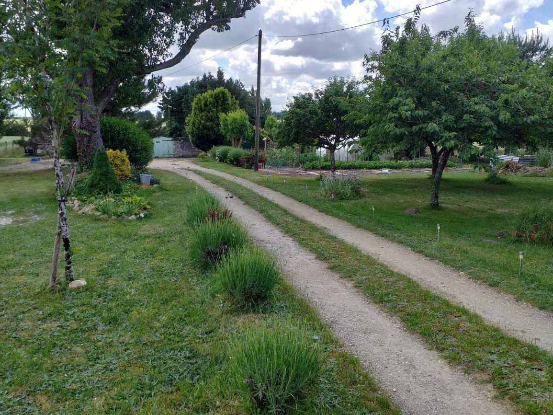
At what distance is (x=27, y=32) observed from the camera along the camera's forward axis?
15.0 ft

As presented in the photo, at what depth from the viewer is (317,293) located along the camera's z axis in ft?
16.6

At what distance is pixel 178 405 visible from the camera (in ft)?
9.61

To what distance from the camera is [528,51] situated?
1215 inches

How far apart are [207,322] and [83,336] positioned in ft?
4.24

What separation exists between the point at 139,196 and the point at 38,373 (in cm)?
872

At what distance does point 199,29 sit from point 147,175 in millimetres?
6707

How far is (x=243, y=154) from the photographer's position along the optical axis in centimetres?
2517

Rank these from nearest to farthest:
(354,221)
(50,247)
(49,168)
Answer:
1. (50,247)
2. (354,221)
3. (49,168)

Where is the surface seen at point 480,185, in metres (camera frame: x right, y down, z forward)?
(9.00, -0.98, 16.50)

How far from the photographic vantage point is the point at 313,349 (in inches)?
116

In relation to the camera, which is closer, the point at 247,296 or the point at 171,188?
the point at 247,296

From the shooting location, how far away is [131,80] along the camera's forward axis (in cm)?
1538

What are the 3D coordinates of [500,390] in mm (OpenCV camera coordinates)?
(1847, 1509, 3092)

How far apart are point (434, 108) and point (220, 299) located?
6736 millimetres

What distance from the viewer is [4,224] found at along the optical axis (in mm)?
8870

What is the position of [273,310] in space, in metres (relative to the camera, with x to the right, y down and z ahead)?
(-0.04, 1.23, 4.47)

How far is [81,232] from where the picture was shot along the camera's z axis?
806cm

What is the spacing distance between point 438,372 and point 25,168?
84.9 ft

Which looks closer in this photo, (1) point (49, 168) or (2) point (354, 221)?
(2) point (354, 221)

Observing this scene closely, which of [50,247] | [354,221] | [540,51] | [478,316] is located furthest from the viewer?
[540,51]

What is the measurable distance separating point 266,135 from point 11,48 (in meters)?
29.7

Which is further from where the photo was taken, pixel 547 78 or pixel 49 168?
pixel 49 168
